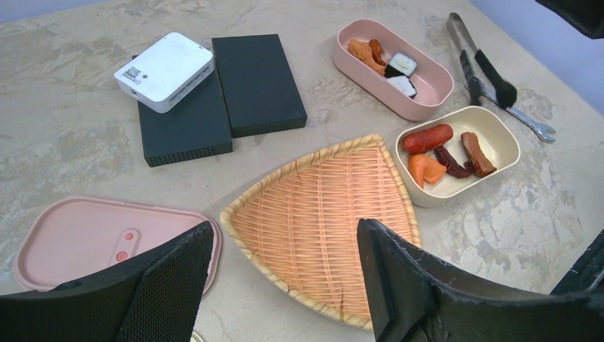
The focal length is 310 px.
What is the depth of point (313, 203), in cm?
36.6
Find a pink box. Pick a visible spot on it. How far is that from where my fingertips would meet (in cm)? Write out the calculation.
Where the fingertips would meet: pixel (290, 224), depth ≈ 14.8 cm
Pink box: pixel (431, 78), depth ≈ 49.1 cm
Forward = object depth - fingertip depth = 49.1 - 14.8 = 34.3 cm
Right of the fingertips ≈ 20.9 cm
Down from the fingertips ≈ -17.8 cm
Straight-line distance = sqrt(forward^2 + right^2 + down^2) = sqrt(34.3^2 + 20.9^2 + (-17.8)^2) = 43.9 cm
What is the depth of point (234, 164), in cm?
38.3
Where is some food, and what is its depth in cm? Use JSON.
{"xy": [424, 140], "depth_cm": 40.8}
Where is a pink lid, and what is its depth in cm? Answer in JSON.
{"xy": [89, 233], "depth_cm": 31.4}
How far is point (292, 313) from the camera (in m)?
0.32
